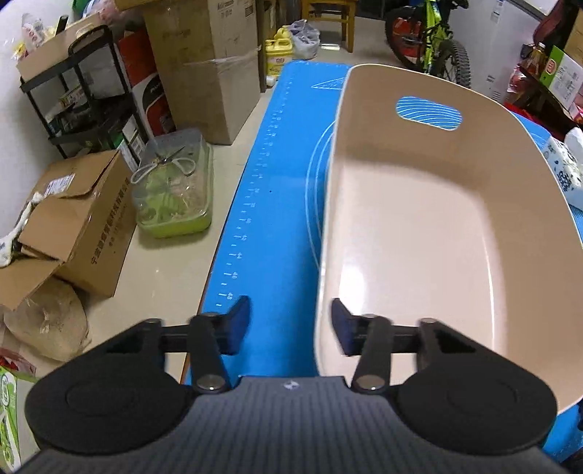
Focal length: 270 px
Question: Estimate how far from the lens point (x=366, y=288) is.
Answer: approx. 229 mm

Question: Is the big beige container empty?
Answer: Yes, it looks empty.

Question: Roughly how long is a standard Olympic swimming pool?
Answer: An Olympic swimming pool is 50 metres long.

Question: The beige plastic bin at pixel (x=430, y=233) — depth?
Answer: approx. 260 mm

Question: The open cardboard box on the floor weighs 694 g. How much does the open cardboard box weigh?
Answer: 694 g

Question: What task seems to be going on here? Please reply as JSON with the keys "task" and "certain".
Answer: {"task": "moving a gripper near an empty beige bin on a blue surface, perhaps to place something in it", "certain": false}

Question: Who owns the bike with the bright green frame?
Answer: Can't tell from the photo.

